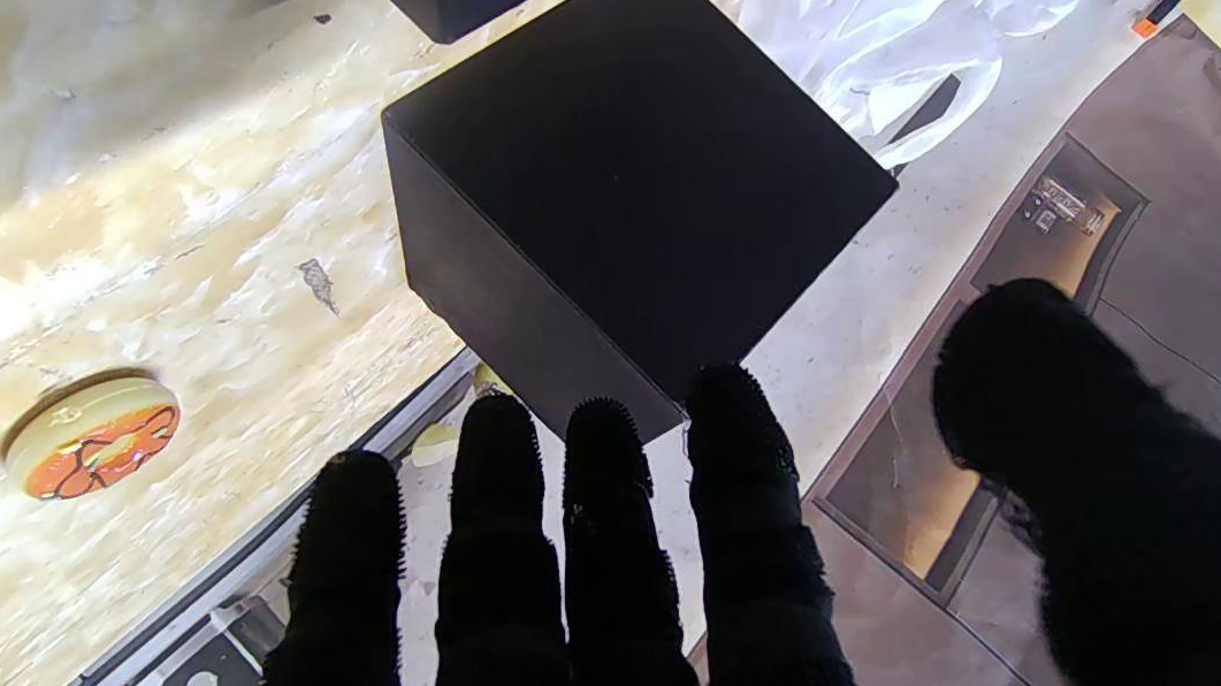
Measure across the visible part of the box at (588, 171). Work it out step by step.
Actual size ≈ 14.2 cm
Edges: (471, 56), (760, 341)
Size in pixels = √((760 − 471)² + (341 − 56)²) = 406 px
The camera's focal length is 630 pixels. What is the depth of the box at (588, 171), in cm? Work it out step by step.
Depth = focal length × actual size ÷ size in pixels = 630 × 14.2 ÷ 406 = 22.0 cm
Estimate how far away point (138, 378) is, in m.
0.216
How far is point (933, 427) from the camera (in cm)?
63.5
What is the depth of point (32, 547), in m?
0.245
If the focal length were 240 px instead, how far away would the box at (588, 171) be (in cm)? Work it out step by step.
Depth = focal length × actual size ÷ size in pixels = 240 × 14.2 ÷ 406 = 8.4 cm
